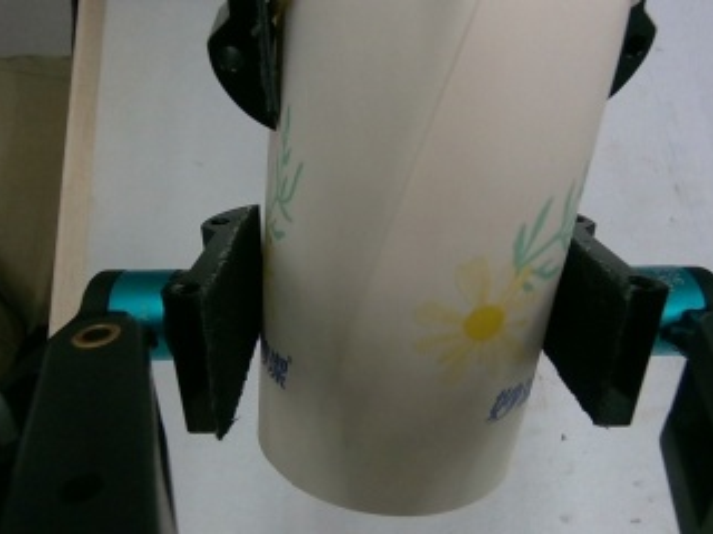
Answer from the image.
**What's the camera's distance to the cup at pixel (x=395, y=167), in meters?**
0.06 m

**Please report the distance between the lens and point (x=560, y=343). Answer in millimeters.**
83 mm

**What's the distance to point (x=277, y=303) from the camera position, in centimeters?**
8 cm

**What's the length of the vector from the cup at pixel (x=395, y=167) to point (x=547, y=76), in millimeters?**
21 mm

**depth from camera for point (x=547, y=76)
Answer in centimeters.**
6 cm

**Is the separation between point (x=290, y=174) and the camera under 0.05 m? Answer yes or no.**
No

